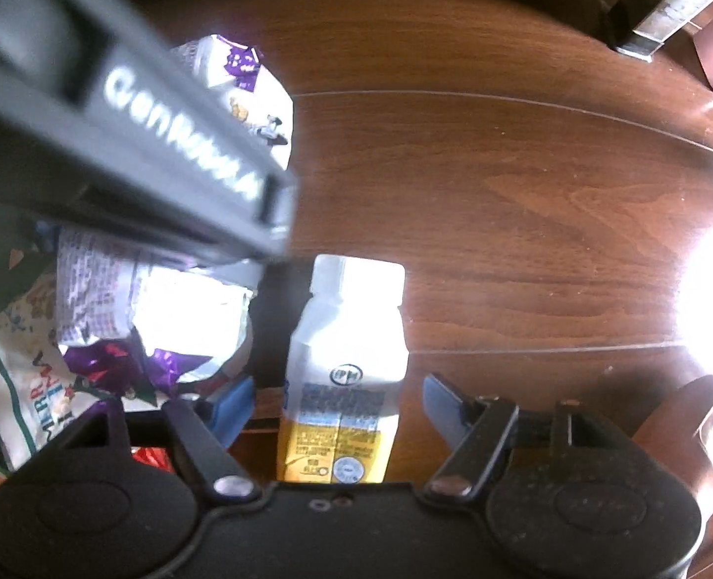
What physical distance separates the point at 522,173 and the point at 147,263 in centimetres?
19.3

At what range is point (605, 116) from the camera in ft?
0.596

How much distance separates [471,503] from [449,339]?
0.488 ft

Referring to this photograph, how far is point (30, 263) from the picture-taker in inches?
5.94

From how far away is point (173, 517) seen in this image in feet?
0.145

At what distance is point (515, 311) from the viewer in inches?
7.68

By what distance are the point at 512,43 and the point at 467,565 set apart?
0.258 meters

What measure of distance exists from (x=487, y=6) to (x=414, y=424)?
0.897 ft

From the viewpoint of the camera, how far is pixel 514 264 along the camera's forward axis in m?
0.194

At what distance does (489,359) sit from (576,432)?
123 mm

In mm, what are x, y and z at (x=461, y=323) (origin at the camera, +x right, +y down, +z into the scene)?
(58, 19, 198)

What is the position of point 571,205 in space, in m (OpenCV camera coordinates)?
(0.128, -0.050, 0.188)

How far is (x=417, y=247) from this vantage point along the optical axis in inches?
7.79

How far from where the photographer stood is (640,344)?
18.9 centimetres

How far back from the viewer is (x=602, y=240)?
0.616ft

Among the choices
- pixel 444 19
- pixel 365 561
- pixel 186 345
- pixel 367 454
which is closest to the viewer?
pixel 365 561

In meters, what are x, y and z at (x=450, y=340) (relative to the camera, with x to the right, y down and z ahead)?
(0.052, 0.028, 0.199)

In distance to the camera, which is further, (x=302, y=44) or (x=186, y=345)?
(x=302, y=44)

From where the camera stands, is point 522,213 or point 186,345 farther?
point 522,213

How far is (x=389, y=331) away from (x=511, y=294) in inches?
3.24

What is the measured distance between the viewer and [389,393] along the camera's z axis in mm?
154

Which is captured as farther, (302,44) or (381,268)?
(302,44)

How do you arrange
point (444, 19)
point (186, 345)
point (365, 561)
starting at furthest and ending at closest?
point (444, 19) > point (186, 345) > point (365, 561)
